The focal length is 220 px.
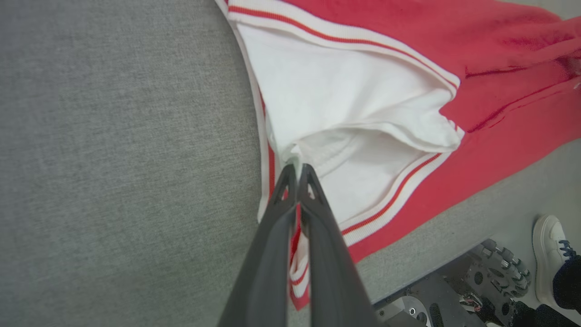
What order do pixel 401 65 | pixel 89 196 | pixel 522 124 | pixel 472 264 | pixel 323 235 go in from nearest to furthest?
1. pixel 323 235
2. pixel 89 196
3. pixel 401 65
4. pixel 522 124
5. pixel 472 264

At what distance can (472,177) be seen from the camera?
0.178 m

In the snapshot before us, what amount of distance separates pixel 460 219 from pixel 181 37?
0.808 feet

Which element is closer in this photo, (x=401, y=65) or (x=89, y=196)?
(x=89, y=196)

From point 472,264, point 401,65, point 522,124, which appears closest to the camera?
point 401,65

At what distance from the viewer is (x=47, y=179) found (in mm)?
105

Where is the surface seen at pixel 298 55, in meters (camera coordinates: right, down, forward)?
(0.005, -0.063, 0.138)

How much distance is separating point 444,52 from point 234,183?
0.186m

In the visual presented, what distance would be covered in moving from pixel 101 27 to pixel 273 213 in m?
0.139

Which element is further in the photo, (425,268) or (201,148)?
(425,268)

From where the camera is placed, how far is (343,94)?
14.3 cm

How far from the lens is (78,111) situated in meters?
0.110

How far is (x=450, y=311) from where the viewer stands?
16.17 inches

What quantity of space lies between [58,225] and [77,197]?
1.6 centimetres

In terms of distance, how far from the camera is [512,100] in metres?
0.194

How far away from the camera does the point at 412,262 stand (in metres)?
0.171

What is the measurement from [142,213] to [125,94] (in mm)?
64

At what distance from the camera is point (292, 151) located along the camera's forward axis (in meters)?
0.120

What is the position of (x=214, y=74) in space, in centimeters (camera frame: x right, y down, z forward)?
(-4.4, -4.7, 12.9)

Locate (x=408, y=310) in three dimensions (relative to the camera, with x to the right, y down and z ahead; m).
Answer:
(0.210, 0.278, 0.384)

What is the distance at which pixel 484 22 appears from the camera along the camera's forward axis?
0.183 meters

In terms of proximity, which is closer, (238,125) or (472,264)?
(238,125)

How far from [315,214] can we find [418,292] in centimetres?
46.0
